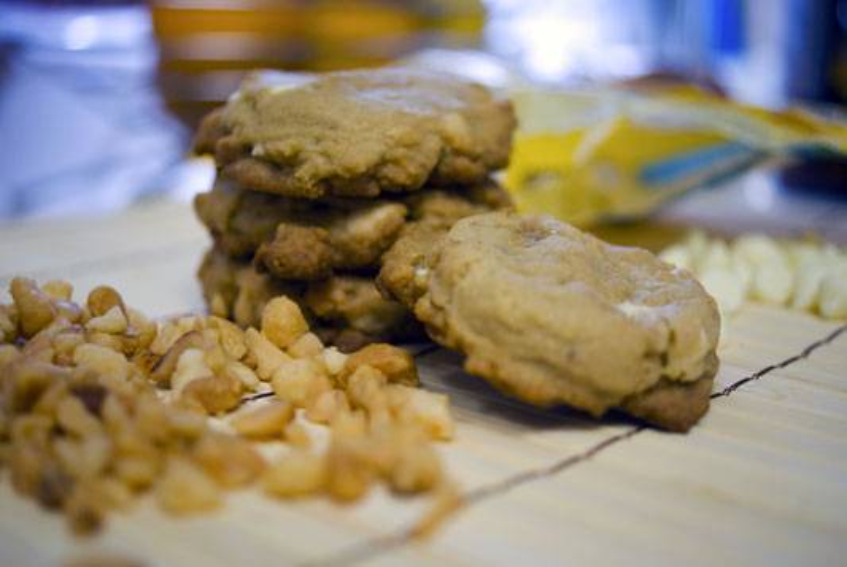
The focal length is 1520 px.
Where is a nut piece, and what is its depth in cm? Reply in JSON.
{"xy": [383, 362], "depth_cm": 30.8}
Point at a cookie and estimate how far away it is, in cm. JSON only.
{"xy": [560, 315], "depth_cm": 28.6}
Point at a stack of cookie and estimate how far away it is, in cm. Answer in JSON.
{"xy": [342, 189], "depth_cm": 32.5}
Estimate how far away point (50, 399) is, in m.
0.276
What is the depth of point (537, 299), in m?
0.288
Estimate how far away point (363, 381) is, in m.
0.298
